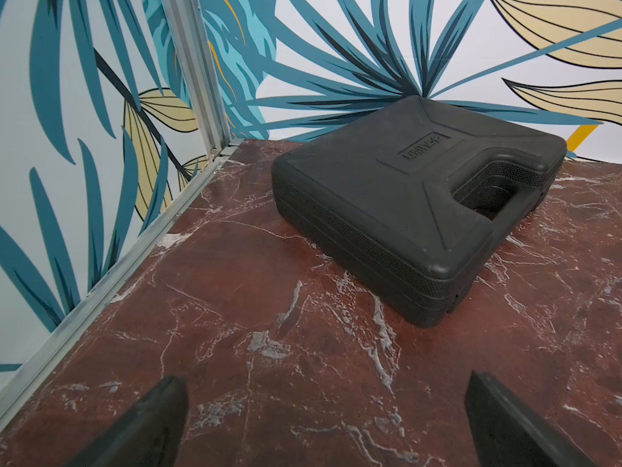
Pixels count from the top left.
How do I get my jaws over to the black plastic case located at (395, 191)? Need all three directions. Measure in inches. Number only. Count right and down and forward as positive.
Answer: [+2.2, +0.0, +6.0]
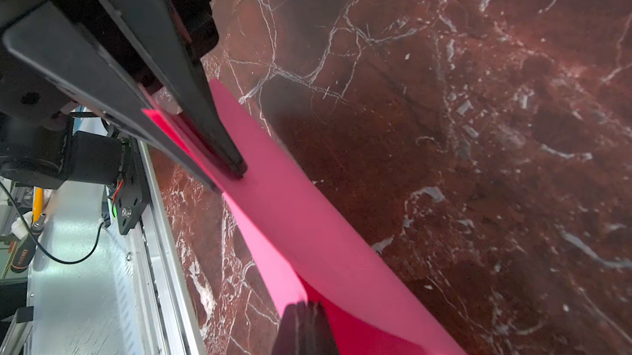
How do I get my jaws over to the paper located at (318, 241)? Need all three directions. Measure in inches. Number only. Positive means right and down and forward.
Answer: [+0.2, -0.4, +0.9]
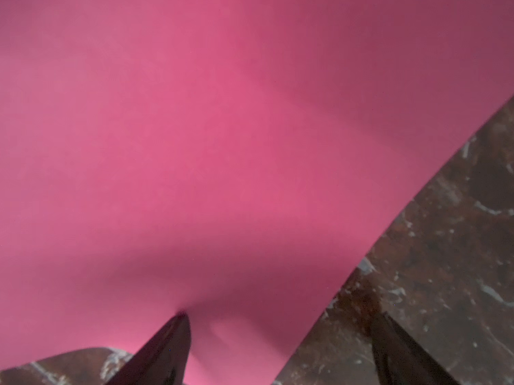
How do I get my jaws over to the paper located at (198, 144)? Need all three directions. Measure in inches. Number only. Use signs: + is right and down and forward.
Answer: [-1.2, -2.6, +0.7]
